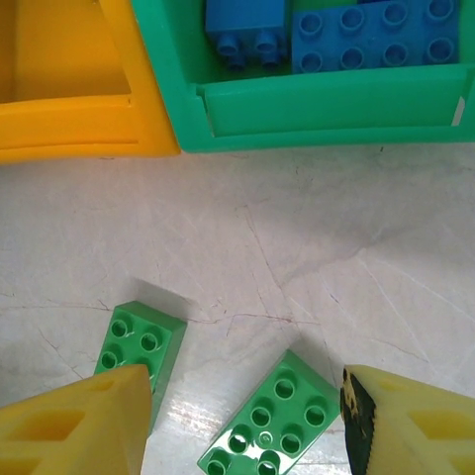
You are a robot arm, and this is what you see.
Q: Estimate how much forward motion is left before the fingertips draw even with the green bin at pixel (323, 104). Measure in metres.
A: 0.08 m.
Q: Give me the side offset to the green bin at pixel (323, 104), measured from the fingertips. Measure in metres.
A: It's 0.03 m right.
Q: Operator here: in the gripper camera, should I jog up or down to aim at the green bin at pixel (323, 104)?
A: Up, as the camera sees it.
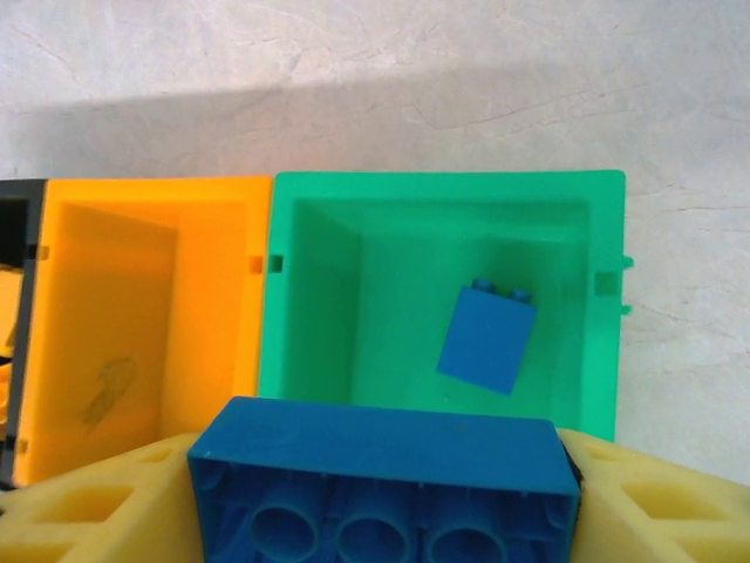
Q: Estimate how much forward motion is left before the fingertips draw even with the green container at pixel (311, 246). Measure in metres.
A: 0.10 m.
Q: Operator here: in the gripper camera, should I jog up or down to aim at the blue lego at pixel (383, 452)?
A: Up, as the camera sees it.
